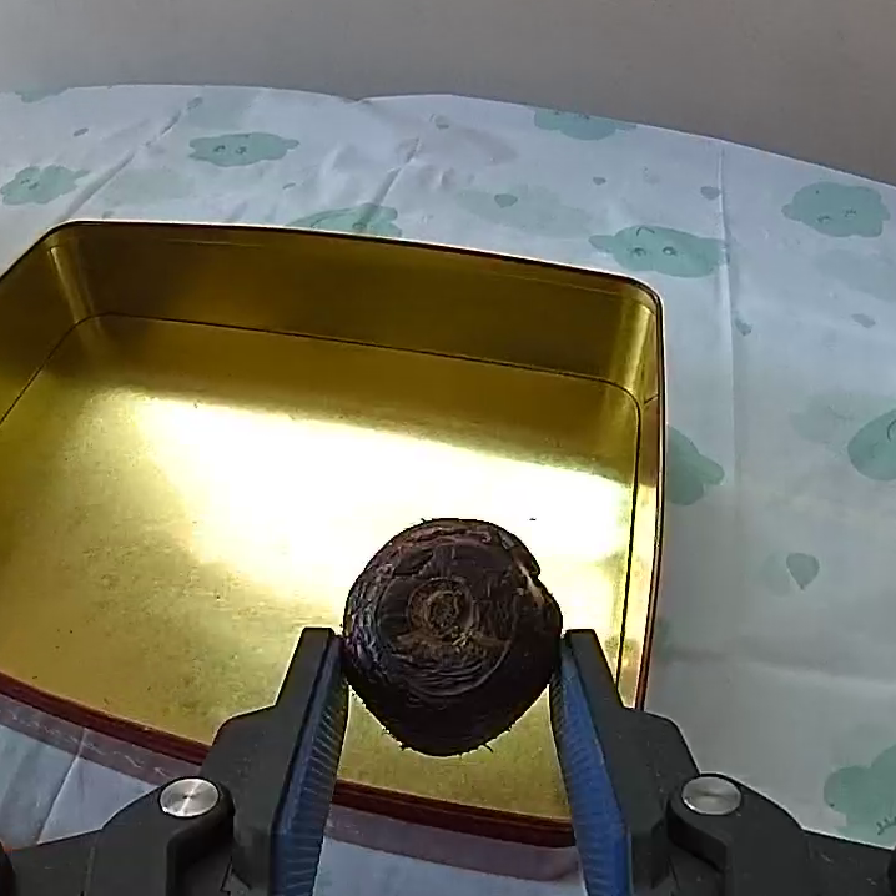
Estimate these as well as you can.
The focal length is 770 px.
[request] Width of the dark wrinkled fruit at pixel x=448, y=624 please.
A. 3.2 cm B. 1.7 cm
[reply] A
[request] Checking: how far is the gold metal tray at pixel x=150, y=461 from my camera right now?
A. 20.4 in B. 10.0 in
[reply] B
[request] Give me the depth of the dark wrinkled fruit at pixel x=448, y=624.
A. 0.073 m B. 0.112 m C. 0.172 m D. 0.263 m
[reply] B
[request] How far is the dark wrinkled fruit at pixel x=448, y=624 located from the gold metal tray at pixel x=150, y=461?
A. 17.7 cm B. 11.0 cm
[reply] A
